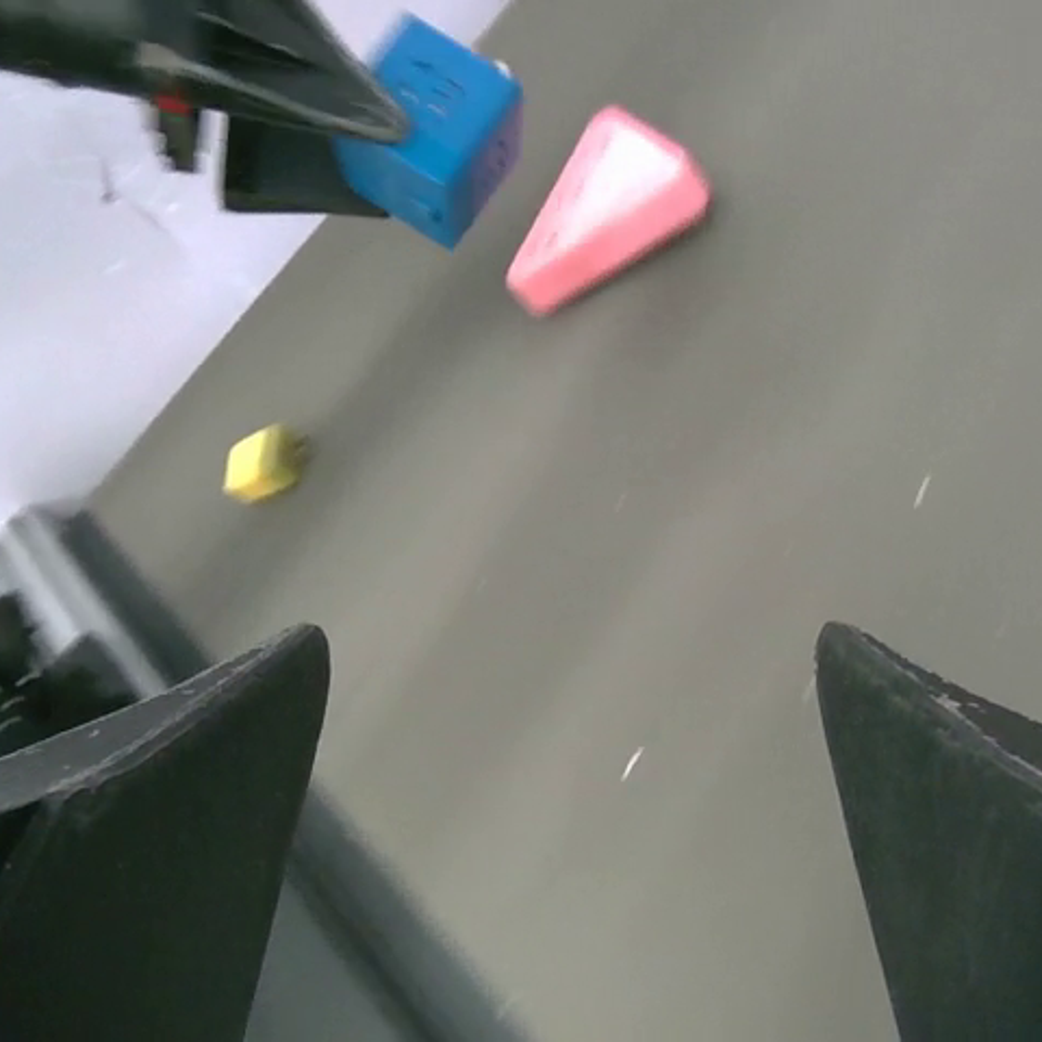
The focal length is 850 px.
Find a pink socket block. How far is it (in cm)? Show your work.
Location: (628, 194)
Edge pixels: (567, 301), (666, 137)
Apparent span = sqrt((666 - 567)^2 + (301 - 137)^2) = 192 px
Actual span ≈ 11.7 cm
Depth = focal length * actual span / apparent span = 850 * 11.7 / 192 = 51.8 cm
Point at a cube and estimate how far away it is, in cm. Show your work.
Location: (435, 179)
Edge pixels: (385, 209), (478, 55)
Apparent span = sqrt((478 - 385)^2 + (209 - 55)^2) = 180 px
Actual span ≈ 7.9 cm
Depth = focal length * actual span / apparent span = 850 * 7.9 / 180 = 37.3 cm
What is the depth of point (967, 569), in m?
0.37
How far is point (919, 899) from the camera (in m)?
0.10
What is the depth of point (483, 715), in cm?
44.4
